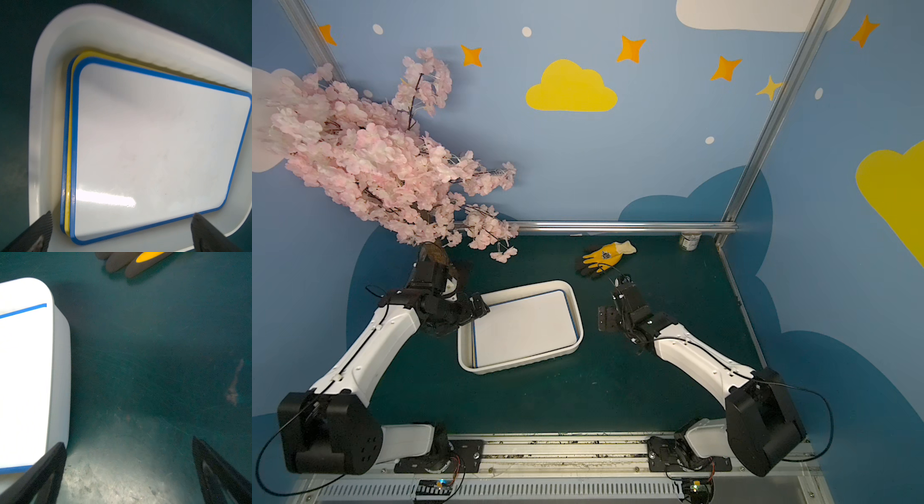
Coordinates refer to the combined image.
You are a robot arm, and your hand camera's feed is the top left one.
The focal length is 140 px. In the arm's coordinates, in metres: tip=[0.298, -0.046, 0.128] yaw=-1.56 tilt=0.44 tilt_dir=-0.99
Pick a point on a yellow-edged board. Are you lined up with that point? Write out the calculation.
Yellow-edged board: pixel (70, 152)
Going straight down, the gripper lands at: (96, 162)
Error right in the image: about -0.028 m
Error up in the image: about 0.014 m
Image right, in the arm's axes = (cos(yaw), sin(yaw)) = (cos(-1.56), sin(-1.56)) = (0.011, -1.000)
Image up, in the arm's axes = (-sin(yaw), cos(yaw)) = (1.000, 0.011)
Move = error right * image right + error up * image up = -0.028 * (0.011, -1.000) + 0.014 * (1.000, 0.011) = (0.014, 0.028) m
New position = tip + move = (0.298, -0.046) + (0.014, 0.028) = (0.312, -0.018) m
Distance to move = sqrt(0.014^2 + 0.028^2) = 0.031 m
Lined up (within 0.02 m)? 0.031 >= 0.02, so no
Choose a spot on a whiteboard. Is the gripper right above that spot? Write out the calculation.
Whiteboard: pixel (157, 141)
Going straight down, the gripper lands at: (96, 162)
Error right in the image: about 0.083 m
Error up in the image: about 0.014 m
Image right, in the arm's axes = (cos(yaw), sin(yaw)) = (cos(-1.56), sin(-1.56)) = (0.011, -1.000)
Image up, in the arm's axes = (-sin(yaw), cos(yaw)) = (1.000, 0.011)
Move = error right * image right + error up * image up = 0.083 * (0.011, -1.000) + 0.014 * (1.000, 0.011) = (0.015, -0.083) m
New position = tip + move = (0.298, -0.046) + (0.015, -0.083) = (0.313, -0.129) m
Distance to move = sqrt(0.015^2 + (-0.083)^2) = 0.084 m
Lined up (within 0.02 m)? 0.084 >= 0.02, so no
